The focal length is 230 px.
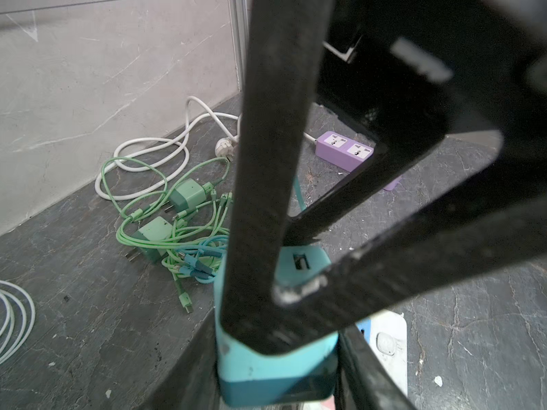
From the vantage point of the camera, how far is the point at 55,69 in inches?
13.83

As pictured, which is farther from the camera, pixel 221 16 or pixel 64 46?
pixel 221 16

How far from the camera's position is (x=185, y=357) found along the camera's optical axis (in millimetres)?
70

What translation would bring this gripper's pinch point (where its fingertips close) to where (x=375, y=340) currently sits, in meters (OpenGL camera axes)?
(0.091, -0.068, -0.114)

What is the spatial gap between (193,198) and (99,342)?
0.606 ft

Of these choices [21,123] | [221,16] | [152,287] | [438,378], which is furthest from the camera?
[221,16]

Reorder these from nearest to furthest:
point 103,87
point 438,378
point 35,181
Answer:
point 438,378
point 35,181
point 103,87

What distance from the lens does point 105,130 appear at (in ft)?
1.432

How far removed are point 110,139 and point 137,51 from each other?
6.60 inches

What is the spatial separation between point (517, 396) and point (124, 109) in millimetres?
660

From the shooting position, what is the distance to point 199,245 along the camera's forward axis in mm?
277

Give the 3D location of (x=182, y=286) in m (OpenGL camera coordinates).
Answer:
(-0.103, -0.086, -0.269)

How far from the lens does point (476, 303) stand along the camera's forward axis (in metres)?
0.257

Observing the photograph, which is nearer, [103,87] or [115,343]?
[115,343]

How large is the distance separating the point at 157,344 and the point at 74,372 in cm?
7.3

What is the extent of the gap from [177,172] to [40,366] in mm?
277

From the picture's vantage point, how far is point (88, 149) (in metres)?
0.425

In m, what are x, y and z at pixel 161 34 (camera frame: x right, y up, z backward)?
(-0.231, 0.330, -0.465)

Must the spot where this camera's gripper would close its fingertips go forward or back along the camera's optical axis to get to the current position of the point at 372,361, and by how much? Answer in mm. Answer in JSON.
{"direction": "back", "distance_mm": 30}

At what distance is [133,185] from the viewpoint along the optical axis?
1.333 feet

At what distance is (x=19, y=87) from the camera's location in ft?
1.074

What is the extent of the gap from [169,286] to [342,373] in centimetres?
25.2

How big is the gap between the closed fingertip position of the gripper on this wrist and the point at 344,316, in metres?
0.058

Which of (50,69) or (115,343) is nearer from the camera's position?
(115,343)

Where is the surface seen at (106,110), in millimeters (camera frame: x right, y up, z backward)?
(-310, 165, -427)

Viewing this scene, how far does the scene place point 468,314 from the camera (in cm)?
25.0

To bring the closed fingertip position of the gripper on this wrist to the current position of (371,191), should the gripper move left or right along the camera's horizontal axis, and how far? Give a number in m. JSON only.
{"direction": "right", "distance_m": 0.037}
